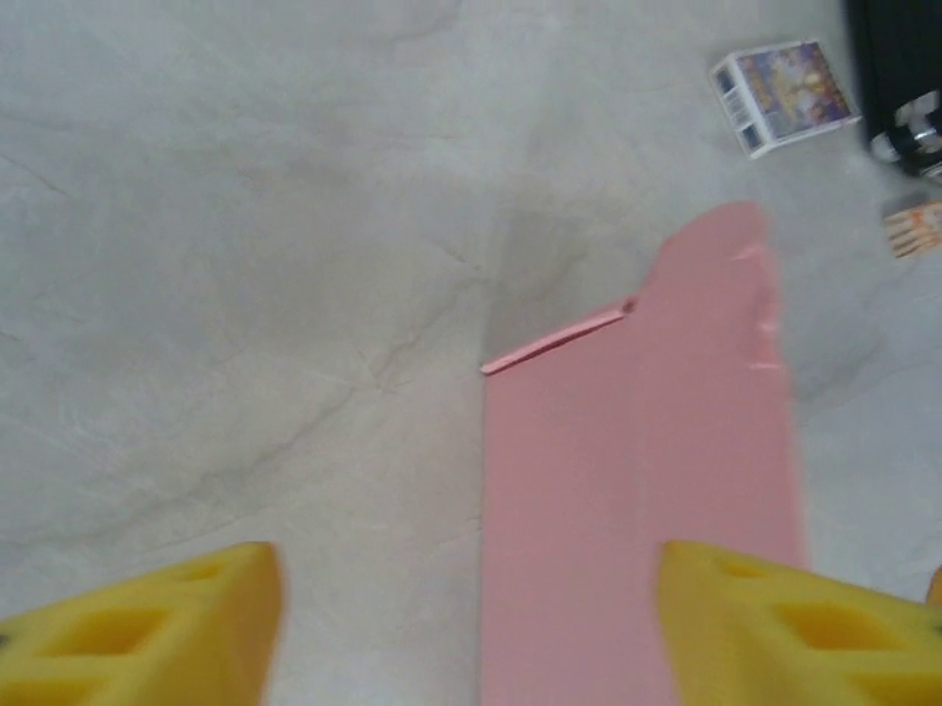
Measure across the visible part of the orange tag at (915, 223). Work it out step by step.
Physical size ≈ 2.9 cm
Edges: (910, 208), (924, 250)
Size in pixels = √((924 - 910)² + (250 - 208)²) = 44 px
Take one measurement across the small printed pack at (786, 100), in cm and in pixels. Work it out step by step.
Physical size ≈ 6.1 cm
Edges: (766, 45), (800, 139)
Size in pixels = √((800 - 766)² + (139 - 45)²) = 100 px
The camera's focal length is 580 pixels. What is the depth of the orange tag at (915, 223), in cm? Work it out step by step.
Distance from the camera = focal length · physical size / size in pixels = 580 · 2.9 / 44 = 38.2 cm
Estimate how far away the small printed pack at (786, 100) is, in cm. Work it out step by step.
Distance from the camera = focal length · physical size / size in pixels = 580 · 6.1 / 100 = 35.4 cm
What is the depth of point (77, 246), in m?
0.20
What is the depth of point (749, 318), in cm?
12.9
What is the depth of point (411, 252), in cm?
24.8
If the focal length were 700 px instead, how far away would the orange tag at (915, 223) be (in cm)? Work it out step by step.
Distance from the camera = focal length · physical size / size in pixels = 700 · 2.9 / 44 = 46.1 cm
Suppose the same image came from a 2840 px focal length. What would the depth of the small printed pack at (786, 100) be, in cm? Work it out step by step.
Distance from the camera = focal length · physical size / size in pixels = 2840 · 6.1 / 100 = 173.2 cm
